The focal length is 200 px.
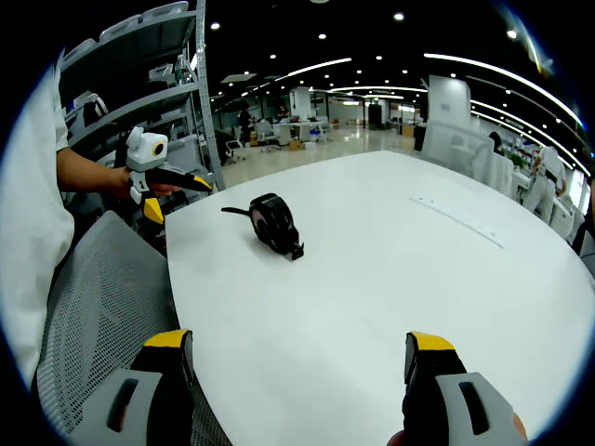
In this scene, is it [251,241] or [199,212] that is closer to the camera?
[251,241]

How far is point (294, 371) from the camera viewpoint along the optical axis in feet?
0.541

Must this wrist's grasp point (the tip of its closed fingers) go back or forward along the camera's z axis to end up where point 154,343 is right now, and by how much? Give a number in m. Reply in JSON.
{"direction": "back", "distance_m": 0.051}

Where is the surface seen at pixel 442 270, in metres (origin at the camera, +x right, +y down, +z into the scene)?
(0.219, 0.055, 0.245)

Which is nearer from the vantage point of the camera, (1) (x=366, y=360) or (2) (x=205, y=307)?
(1) (x=366, y=360)

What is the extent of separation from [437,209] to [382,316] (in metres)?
0.333

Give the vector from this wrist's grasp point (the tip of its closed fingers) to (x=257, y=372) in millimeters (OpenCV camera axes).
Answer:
(-48, 79, 39)

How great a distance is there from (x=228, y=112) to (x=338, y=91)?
3.582 metres

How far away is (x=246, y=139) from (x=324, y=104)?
2686 mm

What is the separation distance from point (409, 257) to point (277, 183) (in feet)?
1.575

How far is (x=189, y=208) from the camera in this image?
0.556 metres

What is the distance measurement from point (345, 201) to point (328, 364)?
0.372 metres

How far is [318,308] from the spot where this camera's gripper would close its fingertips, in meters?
0.106

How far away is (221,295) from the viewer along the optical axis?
25.4cm

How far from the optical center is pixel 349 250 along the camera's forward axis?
0.308 m

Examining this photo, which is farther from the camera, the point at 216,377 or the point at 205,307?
the point at 205,307

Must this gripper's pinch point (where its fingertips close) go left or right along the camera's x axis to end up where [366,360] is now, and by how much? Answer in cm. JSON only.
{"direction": "right", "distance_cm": 6.4}

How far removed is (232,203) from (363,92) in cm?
681.3

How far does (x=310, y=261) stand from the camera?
298 mm

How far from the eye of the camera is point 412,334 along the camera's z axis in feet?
0.301

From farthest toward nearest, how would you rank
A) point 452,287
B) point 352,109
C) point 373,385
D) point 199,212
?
1. point 352,109
2. point 199,212
3. point 452,287
4. point 373,385

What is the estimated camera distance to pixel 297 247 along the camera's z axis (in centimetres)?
31.4

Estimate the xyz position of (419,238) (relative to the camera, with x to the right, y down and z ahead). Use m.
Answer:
(0.216, 0.005, 0.311)

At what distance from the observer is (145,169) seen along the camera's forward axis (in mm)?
260

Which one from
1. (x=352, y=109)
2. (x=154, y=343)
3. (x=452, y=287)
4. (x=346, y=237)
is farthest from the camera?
(x=352, y=109)

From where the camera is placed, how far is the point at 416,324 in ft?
0.617

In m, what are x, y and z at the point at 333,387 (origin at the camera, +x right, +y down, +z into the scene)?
(0.032, 0.147, 0.147)
